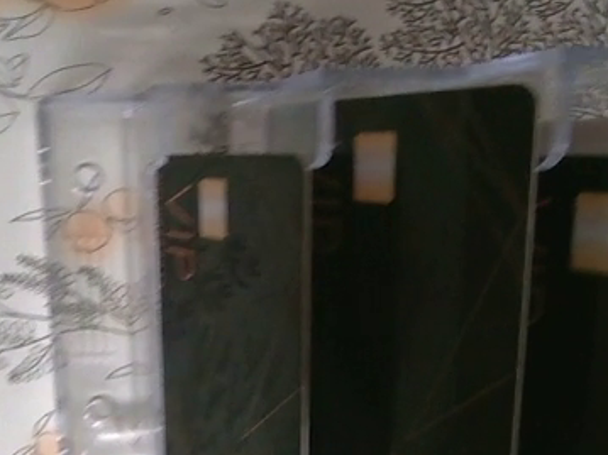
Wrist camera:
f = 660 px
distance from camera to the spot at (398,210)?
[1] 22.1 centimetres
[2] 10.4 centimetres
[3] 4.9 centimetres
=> [2] 10.4 centimetres
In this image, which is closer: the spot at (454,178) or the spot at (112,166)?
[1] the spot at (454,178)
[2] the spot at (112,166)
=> [1] the spot at (454,178)
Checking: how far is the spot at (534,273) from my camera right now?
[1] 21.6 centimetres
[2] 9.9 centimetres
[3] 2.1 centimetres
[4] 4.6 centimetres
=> [2] 9.9 centimetres
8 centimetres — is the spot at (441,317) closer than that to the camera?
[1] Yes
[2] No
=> [2] No
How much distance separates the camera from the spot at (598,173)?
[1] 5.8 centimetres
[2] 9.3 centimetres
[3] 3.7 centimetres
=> [2] 9.3 centimetres
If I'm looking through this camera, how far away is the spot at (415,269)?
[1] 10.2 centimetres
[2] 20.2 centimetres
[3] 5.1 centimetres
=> [1] 10.2 centimetres
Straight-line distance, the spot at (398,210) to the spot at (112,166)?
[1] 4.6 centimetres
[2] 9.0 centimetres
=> [2] 9.0 centimetres
